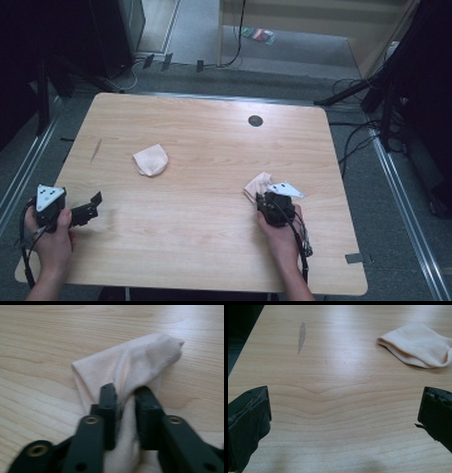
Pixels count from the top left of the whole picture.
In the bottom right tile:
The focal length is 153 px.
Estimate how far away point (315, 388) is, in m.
0.157
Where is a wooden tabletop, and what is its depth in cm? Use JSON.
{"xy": [334, 403], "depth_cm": 14.7}
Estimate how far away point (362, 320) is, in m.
0.280
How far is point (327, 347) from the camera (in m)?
0.211
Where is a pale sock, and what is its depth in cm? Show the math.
Location: (420, 344)
Edges: (390, 331), (451, 362)
Span in the image = √((451 - 390)² + (362 - 331)²) = 68 px
Physical span ≈ 9.0 cm
Depth = focal length × physical span / span in the image = 153 × 9.0 / 68 = 20.2 cm
